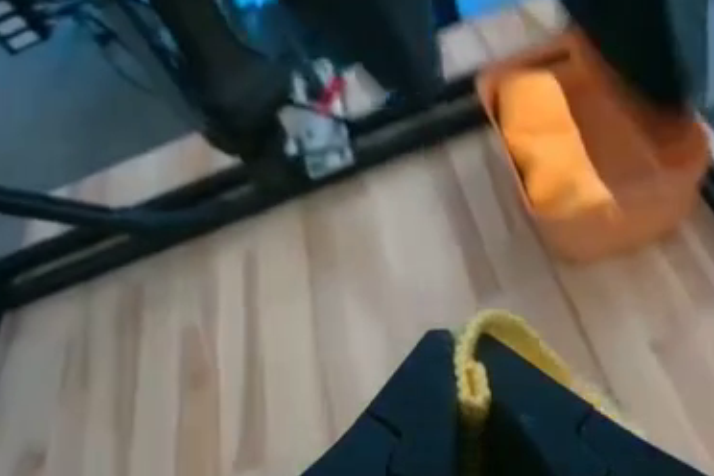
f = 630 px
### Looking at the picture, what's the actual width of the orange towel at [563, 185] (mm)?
60 millimetres.

